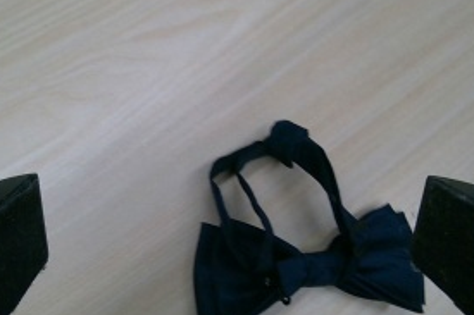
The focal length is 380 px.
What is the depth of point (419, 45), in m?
0.234
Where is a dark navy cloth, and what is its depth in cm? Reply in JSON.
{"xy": [252, 269], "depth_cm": 17.5}
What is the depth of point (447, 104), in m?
0.224
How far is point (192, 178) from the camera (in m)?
0.199
